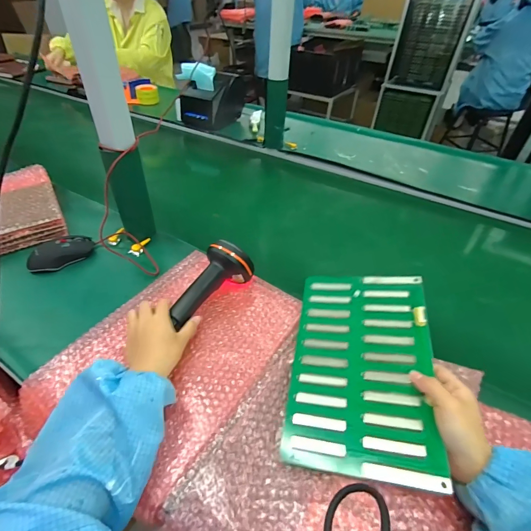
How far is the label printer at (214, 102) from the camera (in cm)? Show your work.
Edge pixels: (179, 101), (245, 101)
Actual size ≈ 23.5 cm
Size in pixels = 245 - 179 = 66 px
Focal length ≈ 330 px
Distance = focal length × actual size / size in pixels = 330 × 23.5 / 66 = 117.5 cm
